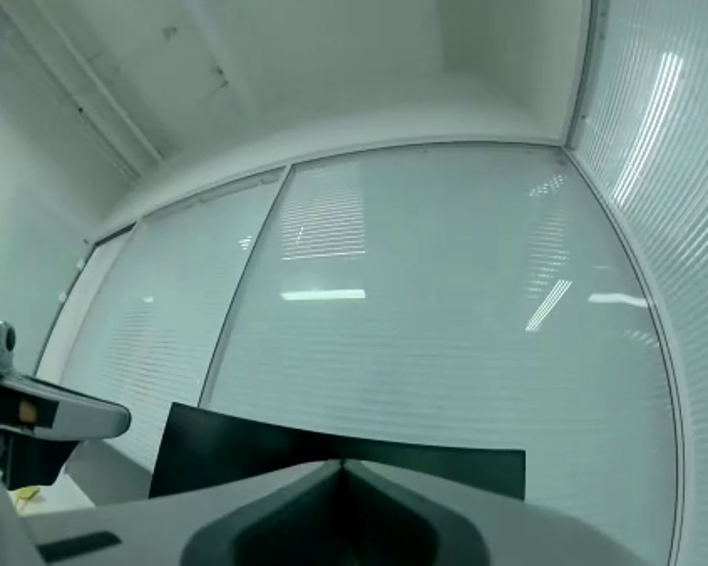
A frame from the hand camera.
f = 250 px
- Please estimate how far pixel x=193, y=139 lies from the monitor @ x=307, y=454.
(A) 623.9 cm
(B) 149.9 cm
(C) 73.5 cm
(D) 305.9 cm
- (D) 305.9 cm
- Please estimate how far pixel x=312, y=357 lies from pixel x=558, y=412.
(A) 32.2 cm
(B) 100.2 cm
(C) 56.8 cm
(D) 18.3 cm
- (C) 56.8 cm
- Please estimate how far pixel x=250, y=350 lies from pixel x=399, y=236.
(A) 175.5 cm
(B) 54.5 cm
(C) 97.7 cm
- (B) 54.5 cm
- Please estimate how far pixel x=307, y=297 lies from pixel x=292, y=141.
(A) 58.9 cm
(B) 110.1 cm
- (B) 110.1 cm
